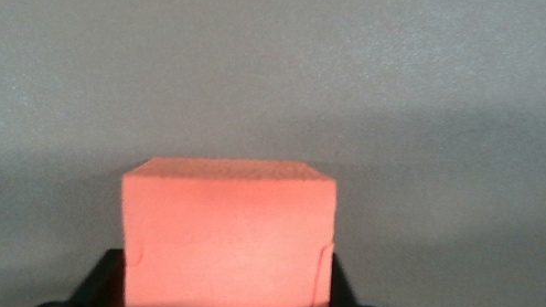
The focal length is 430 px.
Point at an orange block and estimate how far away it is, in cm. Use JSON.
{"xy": [228, 239], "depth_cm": 11.1}
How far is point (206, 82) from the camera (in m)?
0.17
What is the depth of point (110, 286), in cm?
13.9
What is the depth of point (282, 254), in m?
0.11
